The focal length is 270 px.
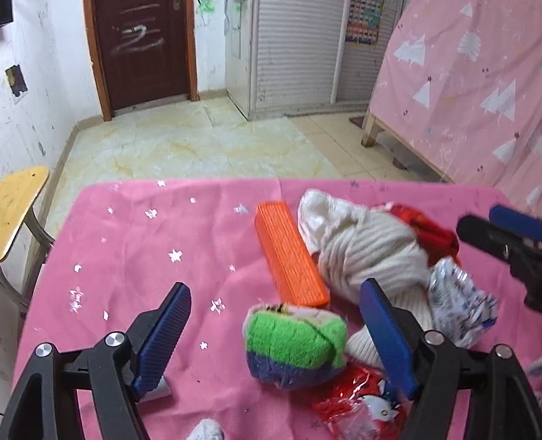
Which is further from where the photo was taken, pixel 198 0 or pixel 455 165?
pixel 198 0

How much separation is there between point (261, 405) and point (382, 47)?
101.65 inches

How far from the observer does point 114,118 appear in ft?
6.544

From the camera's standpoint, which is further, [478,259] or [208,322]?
[478,259]

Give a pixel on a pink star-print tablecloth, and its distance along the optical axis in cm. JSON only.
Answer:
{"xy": [132, 250], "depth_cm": 20.6}

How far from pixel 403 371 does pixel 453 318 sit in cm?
7.9

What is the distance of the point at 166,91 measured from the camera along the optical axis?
2.080 m

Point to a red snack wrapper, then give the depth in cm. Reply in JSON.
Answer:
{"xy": [358, 407], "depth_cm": 11.1}

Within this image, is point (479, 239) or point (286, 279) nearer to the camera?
point (479, 239)

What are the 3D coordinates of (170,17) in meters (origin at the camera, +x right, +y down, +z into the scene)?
(-0.822, -1.650, 1.612)

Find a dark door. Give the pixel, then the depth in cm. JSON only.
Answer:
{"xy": [140, 10], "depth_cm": 146.5}

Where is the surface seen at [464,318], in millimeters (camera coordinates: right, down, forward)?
(108, 56, 115)

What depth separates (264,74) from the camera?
5.644ft

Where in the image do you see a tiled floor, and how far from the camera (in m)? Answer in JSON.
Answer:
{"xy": [193, 146], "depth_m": 1.678}

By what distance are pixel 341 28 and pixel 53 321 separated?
2234 mm

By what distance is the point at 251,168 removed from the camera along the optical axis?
1.539m

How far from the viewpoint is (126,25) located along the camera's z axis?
59.36 inches

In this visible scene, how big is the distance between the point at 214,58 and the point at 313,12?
3.178 ft

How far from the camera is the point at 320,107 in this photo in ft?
6.858

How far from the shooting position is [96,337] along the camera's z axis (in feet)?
0.496

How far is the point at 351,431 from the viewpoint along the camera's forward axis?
0.104 metres
